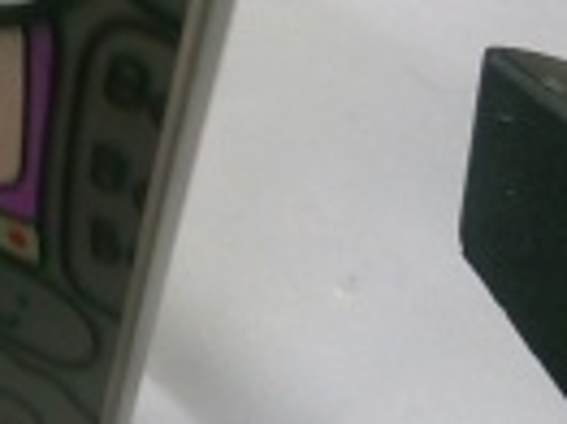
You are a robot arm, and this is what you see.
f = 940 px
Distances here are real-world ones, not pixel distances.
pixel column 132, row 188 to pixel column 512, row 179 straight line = 5.1 cm
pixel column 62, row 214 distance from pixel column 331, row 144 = 13.6 cm
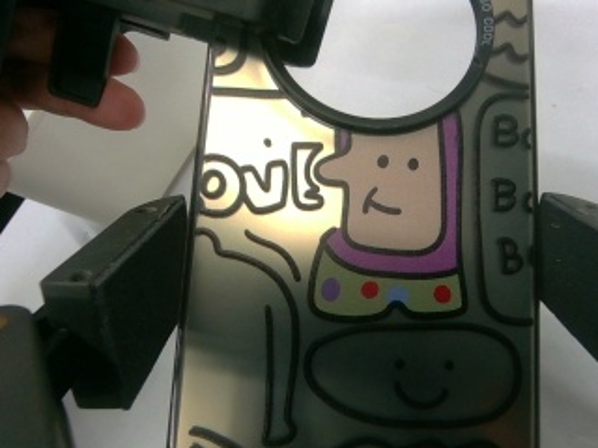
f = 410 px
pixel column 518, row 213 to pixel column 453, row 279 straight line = 2.1 cm
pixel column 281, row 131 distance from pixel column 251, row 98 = 1.0 cm
